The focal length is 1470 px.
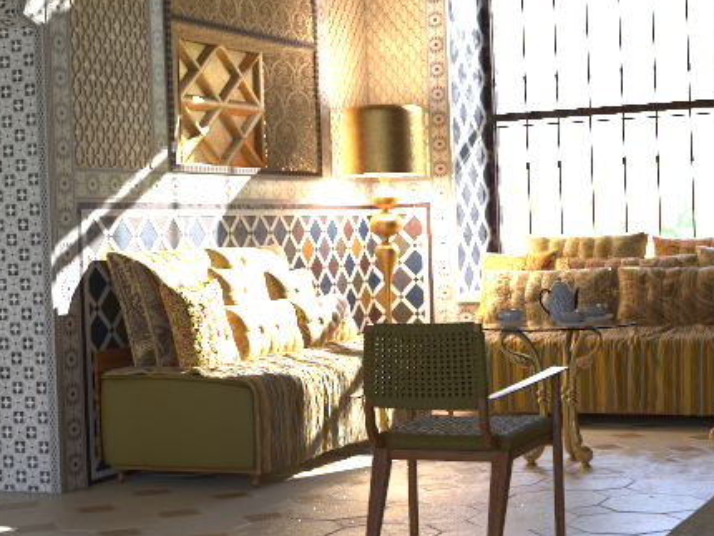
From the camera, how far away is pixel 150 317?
33.4ft

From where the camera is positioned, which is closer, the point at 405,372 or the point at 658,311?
the point at 405,372

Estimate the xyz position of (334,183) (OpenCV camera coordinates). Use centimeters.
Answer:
(-20, -78, 1359)

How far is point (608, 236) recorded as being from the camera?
13100 mm

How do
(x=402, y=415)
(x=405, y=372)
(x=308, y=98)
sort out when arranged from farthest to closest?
(x=308, y=98), (x=402, y=415), (x=405, y=372)

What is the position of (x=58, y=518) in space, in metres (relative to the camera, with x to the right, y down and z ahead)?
(-1.79, 1.51, 8.98)

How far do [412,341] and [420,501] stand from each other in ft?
7.11

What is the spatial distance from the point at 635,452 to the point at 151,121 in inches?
169

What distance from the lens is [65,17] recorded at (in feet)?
32.9

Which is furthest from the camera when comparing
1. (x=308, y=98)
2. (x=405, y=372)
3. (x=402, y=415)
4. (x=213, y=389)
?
(x=308, y=98)

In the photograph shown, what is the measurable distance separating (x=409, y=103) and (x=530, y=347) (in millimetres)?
4536

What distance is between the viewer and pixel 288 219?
12.8m

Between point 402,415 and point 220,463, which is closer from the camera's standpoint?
point 220,463

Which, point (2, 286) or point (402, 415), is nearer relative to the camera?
point (2, 286)

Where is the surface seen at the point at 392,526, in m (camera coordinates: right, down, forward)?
(0.20, 1.45, 8.27)

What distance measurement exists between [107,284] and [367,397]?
3664 mm

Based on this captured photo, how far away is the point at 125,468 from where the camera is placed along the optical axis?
10.2m

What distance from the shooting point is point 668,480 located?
9.33m

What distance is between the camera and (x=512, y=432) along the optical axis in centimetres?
722

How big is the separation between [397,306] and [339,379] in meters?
3.68

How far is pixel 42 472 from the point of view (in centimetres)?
990

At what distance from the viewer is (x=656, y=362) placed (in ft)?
38.6

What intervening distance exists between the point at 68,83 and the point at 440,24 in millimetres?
4863
